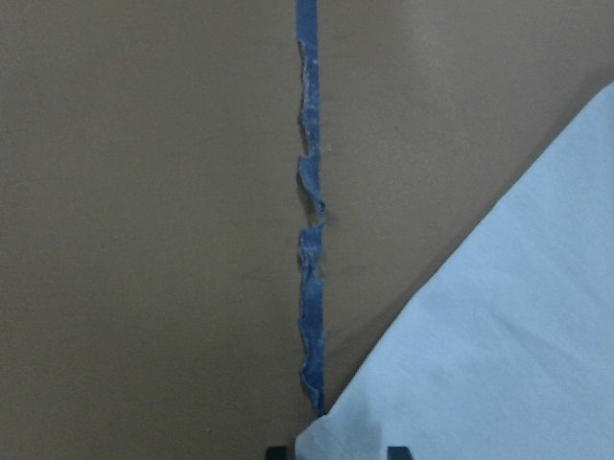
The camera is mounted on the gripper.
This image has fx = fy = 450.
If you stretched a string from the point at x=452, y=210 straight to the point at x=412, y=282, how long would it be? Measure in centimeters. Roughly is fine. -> It comes to 4 cm.
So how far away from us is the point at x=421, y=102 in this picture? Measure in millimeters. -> It's roughly 210 mm from the lens.
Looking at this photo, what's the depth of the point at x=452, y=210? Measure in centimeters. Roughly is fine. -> That's 20 cm.
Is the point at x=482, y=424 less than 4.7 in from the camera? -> Nope
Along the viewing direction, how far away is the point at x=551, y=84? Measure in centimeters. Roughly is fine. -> Its depth is about 22 cm.
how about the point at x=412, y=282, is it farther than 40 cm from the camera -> Nope
